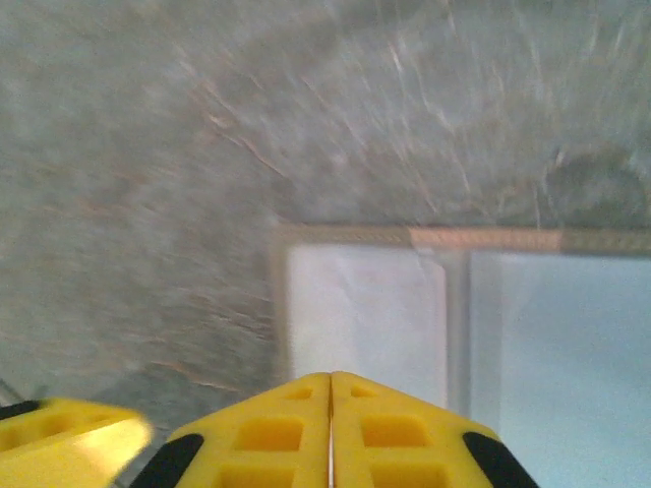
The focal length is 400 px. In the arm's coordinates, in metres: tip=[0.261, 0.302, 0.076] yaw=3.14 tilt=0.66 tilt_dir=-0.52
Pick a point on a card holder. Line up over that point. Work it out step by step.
Card holder: pixel (366, 305)
Where the gripper would land: (417, 324)
Offset right in the picture ≈ -0.019 m
Offset up in the picture ≈ 0.004 m
Picture right, in the arm's axes = (cos(yaw), sin(yaw)) = (cos(3.14), sin(3.14)) = (-1.000, 0.002)
Picture up, in the arm's axes = (-sin(yaw), cos(yaw)) = (-0.002, -1.000)
Move = offset right × picture right + offset up × picture up = -0.019 × (-1.000, 0.002) + 0.004 × (-0.002, -1.000) = (0.019, -0.004) m
New position = tip + move = (0.261, 0.302) + (0.019, -0.004) = (0.280, 0.298) m
Length of the move = √(0.019² + (-0.004)²) = 0.019 m
Lined up to begin with (within 0.02 m)? 0.019 < 0.02, so yes
